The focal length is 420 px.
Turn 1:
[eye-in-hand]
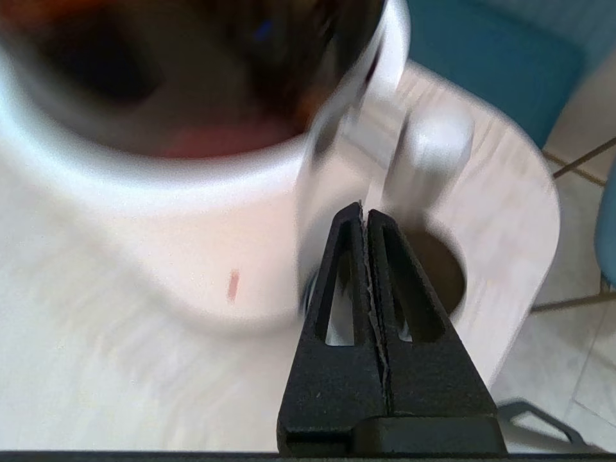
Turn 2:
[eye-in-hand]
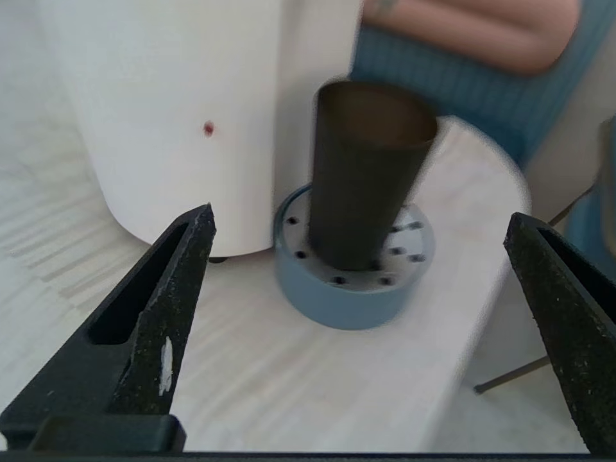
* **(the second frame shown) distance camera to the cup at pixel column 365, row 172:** 23 centimeters
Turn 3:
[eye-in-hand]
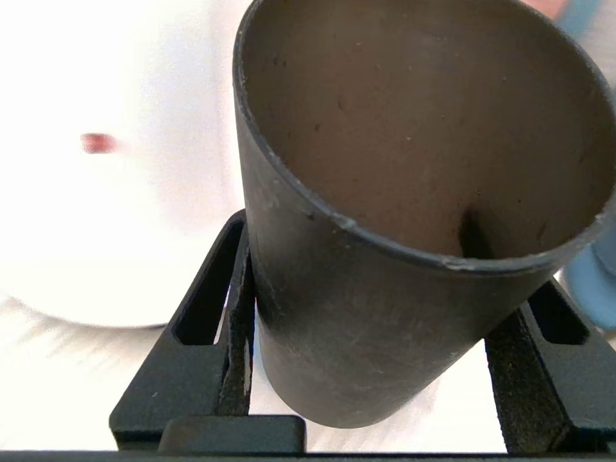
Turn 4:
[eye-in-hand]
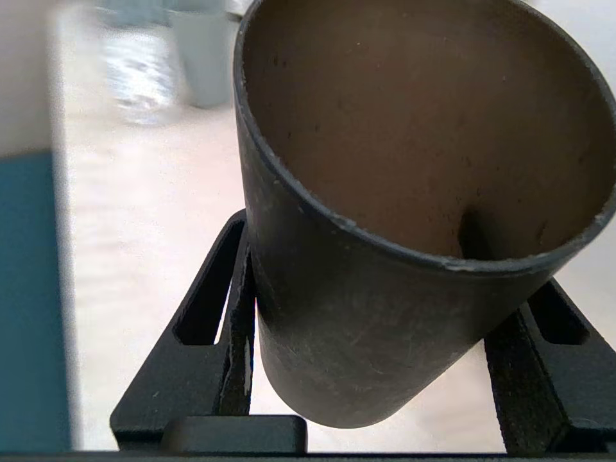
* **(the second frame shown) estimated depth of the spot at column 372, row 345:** 32 centimeters
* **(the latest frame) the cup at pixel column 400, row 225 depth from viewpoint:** 19 centimeters
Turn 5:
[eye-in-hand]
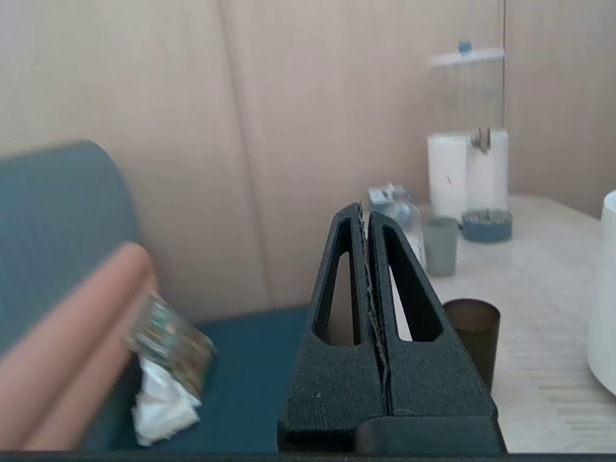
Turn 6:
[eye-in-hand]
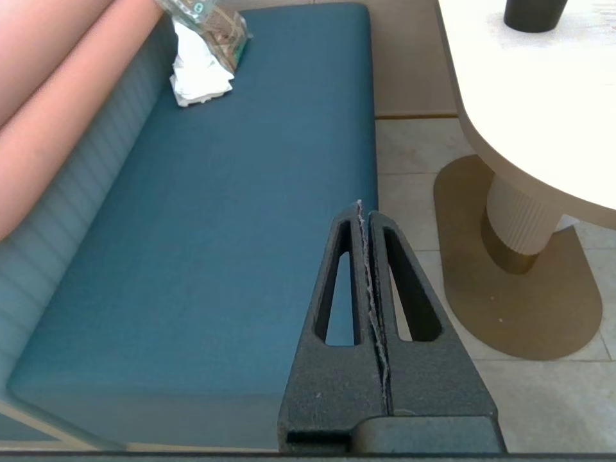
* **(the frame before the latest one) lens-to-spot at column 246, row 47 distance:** 123 centimeters
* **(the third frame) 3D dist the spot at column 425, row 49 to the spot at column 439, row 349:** 10 centimeters
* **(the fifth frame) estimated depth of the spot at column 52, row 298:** 84 centimeters
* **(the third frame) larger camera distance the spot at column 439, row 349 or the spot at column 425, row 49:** The spot at column 425, row 49
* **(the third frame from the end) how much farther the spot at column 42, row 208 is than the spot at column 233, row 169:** 37 centimeters
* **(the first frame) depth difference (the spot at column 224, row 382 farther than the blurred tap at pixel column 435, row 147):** 22 centimeters
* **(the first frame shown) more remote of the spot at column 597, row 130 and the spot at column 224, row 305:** The spot at column 597, row 130
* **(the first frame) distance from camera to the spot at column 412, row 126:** 15 centimeters
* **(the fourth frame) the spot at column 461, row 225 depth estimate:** 16 centimeters
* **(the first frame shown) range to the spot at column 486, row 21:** 107 centimeters
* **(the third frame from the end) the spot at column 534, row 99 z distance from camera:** 12 centimeters
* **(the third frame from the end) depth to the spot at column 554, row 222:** 11 centimeters
